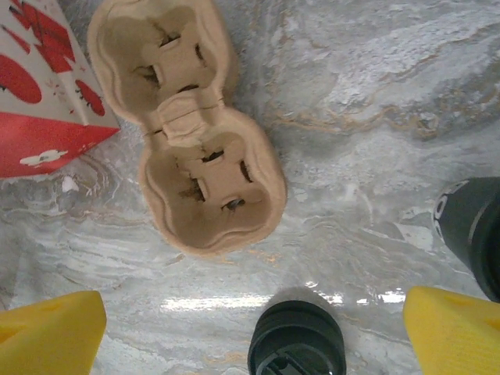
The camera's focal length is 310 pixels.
For the fingertips to be even with the black cup at <466, 216>, the arm must advance 9.2 cm.
Relative to my fingers, the black lid at <298, 340> is on my right.
I need to move sideways to line up with the black cup at <466, 216>, and the move is 13.3 cm to the right.
The gripper is lined up with the brown pulp cup carrier once it moves 7.8 cm to the left and 6.1 cm up.
To be level with the black lid at <298, 340>, the gripper must still advance 10.9 cm.
The axial distance from the jaws to the brown pulp cup carrier is 22.7 cm.
